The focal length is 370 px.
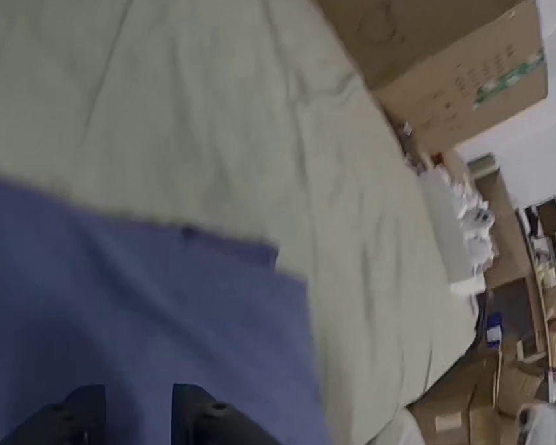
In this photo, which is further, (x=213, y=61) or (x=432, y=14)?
(x=432, y=14)

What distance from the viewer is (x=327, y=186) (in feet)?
1.369

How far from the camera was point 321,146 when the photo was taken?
0.450 meters

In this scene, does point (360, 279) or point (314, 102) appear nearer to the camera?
point (360, 279)

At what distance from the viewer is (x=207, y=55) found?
336 millimetres

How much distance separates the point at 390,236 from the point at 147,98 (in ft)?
1.296

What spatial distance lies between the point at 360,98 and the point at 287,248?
52.7 cm

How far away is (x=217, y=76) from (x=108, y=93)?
135 mm

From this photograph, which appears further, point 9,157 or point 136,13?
point 136,13

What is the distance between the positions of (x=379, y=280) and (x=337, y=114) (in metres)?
0.251

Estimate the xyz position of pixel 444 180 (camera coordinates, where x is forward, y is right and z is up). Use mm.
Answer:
(881, 416, 100)

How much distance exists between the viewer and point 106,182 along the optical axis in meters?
0.192

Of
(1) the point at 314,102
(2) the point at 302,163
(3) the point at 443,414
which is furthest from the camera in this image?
(3) the point at 443,414

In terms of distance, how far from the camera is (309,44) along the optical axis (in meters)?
0.633

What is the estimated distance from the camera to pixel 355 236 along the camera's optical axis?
430 millimetres

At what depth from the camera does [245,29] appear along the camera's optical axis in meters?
0.439

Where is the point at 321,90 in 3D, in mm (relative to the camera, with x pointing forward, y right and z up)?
(544, 73, 193)

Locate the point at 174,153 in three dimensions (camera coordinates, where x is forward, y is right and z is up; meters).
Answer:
(0.245, -0.069, 0.048)

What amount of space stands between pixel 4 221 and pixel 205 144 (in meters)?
0.168

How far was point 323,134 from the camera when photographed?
46.9 cm

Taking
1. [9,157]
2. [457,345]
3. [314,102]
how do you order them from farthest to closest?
1. [457,345]
2. [314,102]
3. [9,157]

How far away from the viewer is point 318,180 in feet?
1.328

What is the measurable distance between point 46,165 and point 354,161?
0.429 m
